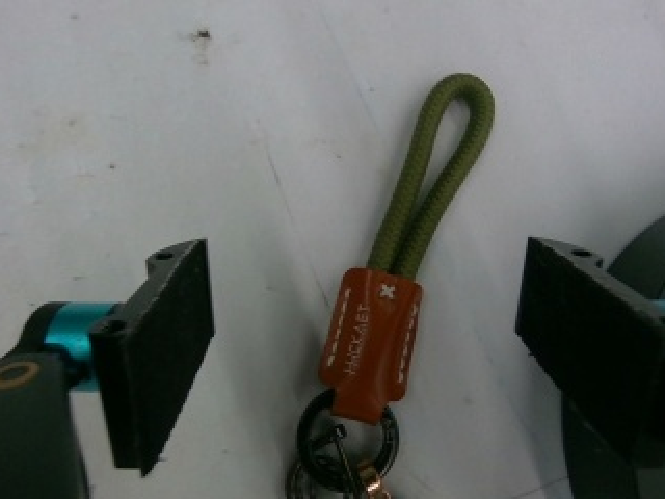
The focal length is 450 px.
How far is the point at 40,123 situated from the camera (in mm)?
141

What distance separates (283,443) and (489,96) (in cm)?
12.0

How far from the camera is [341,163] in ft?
0.46

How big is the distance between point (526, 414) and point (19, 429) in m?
0.12

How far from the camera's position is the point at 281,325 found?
0.13 m

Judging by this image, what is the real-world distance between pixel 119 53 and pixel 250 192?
6.5 cm

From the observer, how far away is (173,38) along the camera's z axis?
14.7cm

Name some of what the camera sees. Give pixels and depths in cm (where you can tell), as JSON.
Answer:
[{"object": "dark metal ring", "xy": [341, 441]}, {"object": "key strap", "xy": [397, 281], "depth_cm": 12.3}]

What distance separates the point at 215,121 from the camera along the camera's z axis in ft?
0.47

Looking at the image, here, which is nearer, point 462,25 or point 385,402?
point 385,402

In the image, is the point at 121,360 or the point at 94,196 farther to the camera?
the point at 94,196

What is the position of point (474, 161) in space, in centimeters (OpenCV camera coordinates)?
(4.3, -2.7, 13.8)

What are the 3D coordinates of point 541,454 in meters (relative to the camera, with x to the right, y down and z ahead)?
(0.059, 0.058, 0.128)

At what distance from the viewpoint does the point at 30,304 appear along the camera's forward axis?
0.429ft

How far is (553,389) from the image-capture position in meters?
0.13

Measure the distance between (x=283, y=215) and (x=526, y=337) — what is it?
0.246ft

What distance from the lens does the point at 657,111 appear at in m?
0.15

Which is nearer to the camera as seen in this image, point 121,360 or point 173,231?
point 121,360
